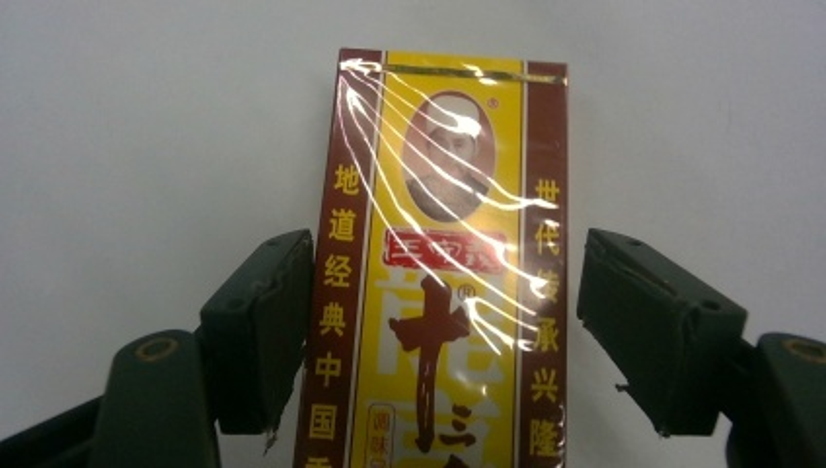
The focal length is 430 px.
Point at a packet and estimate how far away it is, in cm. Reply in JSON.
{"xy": [439, 273], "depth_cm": 8.6}
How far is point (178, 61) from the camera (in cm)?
13.7
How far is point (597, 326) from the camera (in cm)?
8.8
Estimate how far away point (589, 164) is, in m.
0.128
